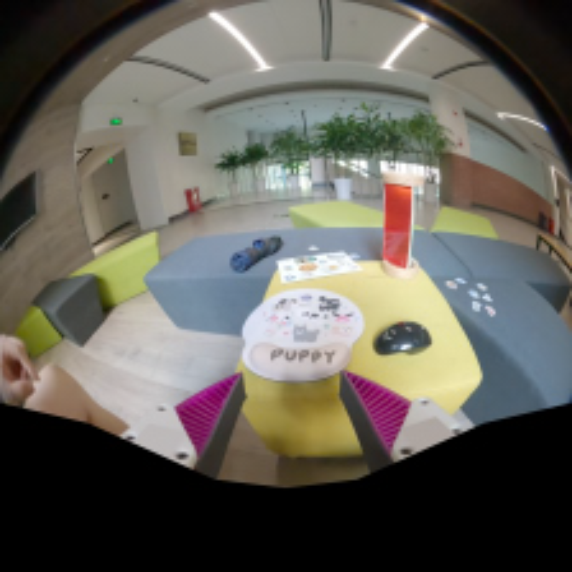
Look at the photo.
* **the surface at column 346, row 379 observed depth:** 13.5 centimetres.
* **direct distance the surface at column 164, row 269–the surface at column 307, row 323:** 76.0 centimetres.
* **depth diff the surface at column 412, row 159 - the surface at column 215, row 305:** 264.6 centimetres.
* **the surface at column 174, row 192-the surface at column 164, row 269 closer to camera:** The surface at column 164, row 269.
* **distance camera to the surface at column 271, row 274:** 71.9 centimetres.
* **the surface at column 307, row 323 z-depth:** 40.6 centimetres.
